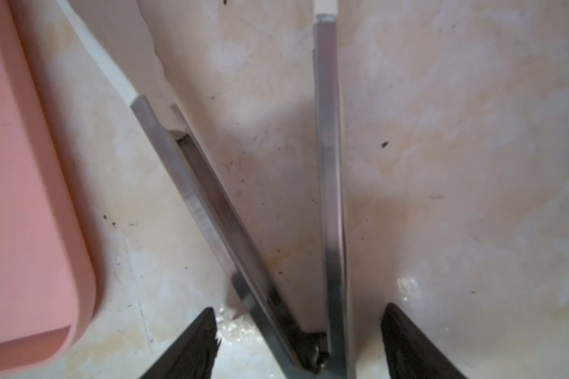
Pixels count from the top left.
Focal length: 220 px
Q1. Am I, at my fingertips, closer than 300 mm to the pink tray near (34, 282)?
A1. yep

